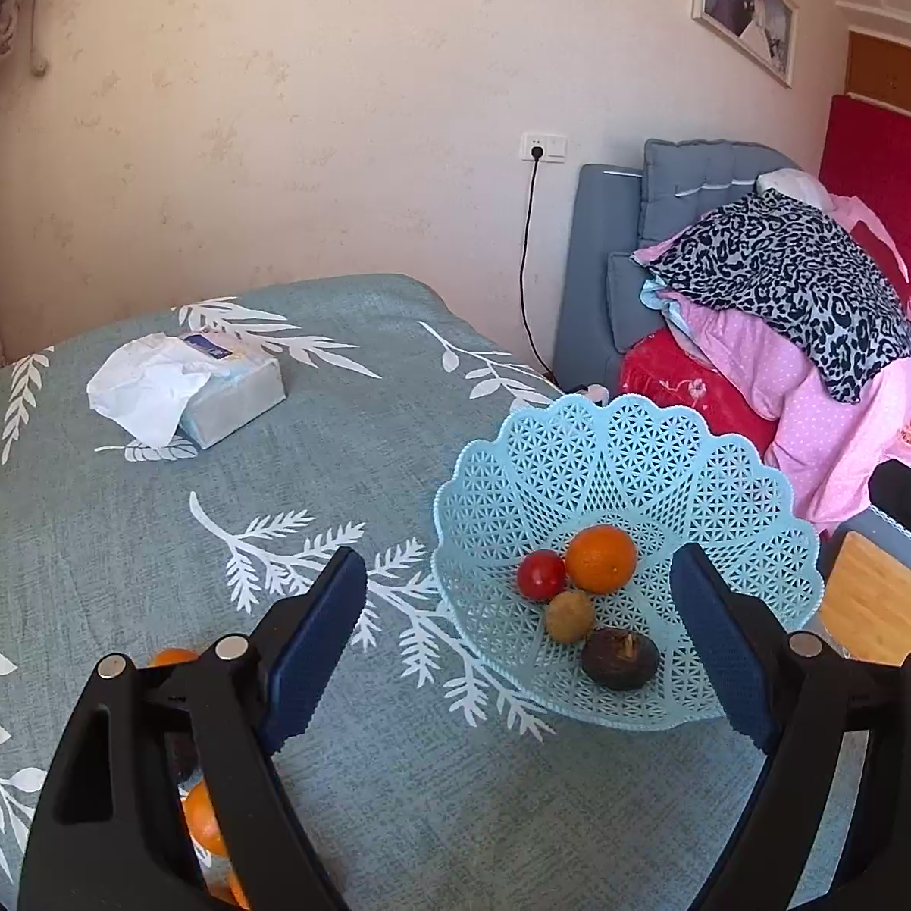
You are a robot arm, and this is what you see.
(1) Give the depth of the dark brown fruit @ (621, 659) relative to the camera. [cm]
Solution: 20 cm.
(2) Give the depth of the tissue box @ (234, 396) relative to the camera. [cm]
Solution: 32 cm.
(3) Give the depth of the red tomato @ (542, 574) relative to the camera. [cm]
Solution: 24 cm.
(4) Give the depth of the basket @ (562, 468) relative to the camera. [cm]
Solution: 31 cm.
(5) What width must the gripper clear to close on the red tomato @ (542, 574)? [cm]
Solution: 3 cm.
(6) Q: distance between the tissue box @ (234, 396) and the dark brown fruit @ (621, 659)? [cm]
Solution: 32 cm.
